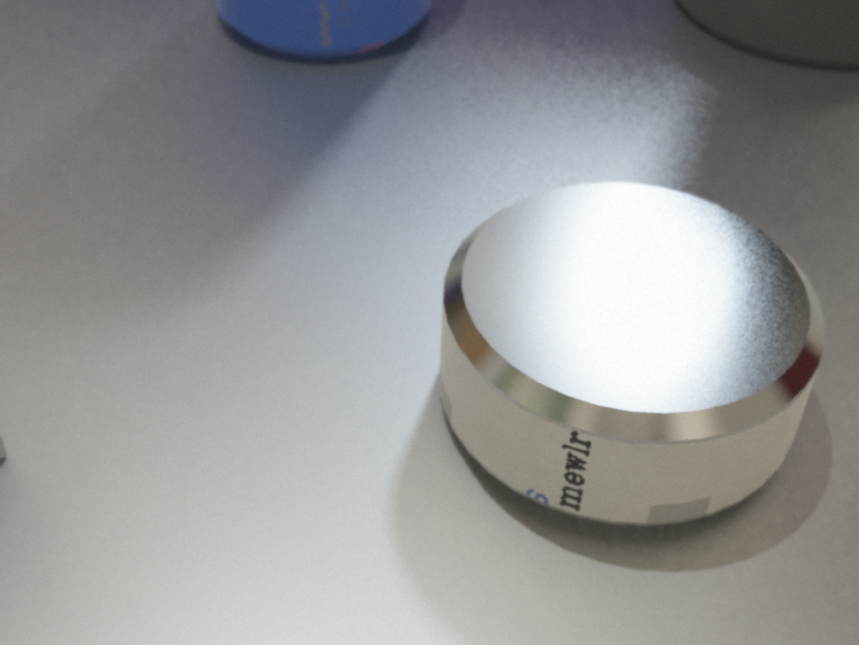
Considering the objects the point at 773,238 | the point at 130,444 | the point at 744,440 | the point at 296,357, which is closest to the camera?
the point at 744,440

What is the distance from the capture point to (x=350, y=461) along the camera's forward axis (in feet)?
0.895

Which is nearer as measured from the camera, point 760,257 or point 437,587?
point 437,587

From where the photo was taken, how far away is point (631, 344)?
9.94 inches

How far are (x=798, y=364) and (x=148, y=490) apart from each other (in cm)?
14.3

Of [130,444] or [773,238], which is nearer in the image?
[130,444]

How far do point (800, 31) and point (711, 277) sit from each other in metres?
0.165

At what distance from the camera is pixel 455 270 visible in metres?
0.271

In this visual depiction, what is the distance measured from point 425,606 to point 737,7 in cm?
25.1

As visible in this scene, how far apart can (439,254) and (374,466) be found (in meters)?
0.077

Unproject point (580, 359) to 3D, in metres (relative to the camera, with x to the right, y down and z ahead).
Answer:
(0.031, 0.008, 0.249)

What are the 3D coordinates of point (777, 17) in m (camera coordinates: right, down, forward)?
(0.115, -0.101, 0.397)

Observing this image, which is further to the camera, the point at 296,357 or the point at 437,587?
the point at 296,357

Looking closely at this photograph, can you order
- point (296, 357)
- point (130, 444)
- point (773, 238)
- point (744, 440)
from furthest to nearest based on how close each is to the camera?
point (773, 238), point (296, 357), point (130, 444), point (744, 440)

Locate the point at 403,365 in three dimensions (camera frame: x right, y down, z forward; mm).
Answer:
(-6, 11, 296)

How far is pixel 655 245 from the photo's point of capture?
0.277m

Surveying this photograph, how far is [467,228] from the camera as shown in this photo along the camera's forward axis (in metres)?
0.337

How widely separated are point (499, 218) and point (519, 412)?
0.057 m

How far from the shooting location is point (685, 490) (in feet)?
0.819

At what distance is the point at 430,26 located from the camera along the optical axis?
0.420 m

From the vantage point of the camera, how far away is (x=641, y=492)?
0.817 ft

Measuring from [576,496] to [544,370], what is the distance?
29mm

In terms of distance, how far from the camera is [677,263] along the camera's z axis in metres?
0.273
